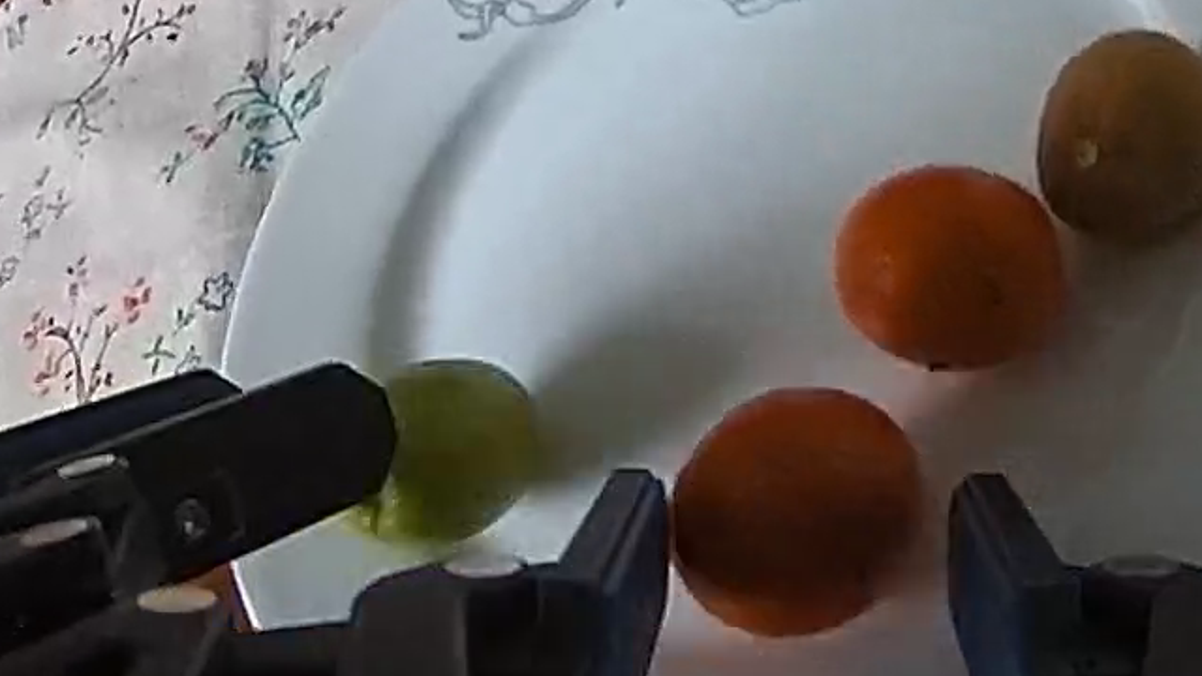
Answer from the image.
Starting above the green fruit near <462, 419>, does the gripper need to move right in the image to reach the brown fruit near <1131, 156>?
Yes.

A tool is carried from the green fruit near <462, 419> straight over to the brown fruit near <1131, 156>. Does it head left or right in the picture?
Right.

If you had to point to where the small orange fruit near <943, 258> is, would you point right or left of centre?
Right.

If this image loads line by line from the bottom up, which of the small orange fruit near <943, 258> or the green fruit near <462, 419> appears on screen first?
The green fruit.

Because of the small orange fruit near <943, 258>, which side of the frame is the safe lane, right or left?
Left.

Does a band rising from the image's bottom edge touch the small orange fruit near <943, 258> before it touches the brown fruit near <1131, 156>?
Yes.

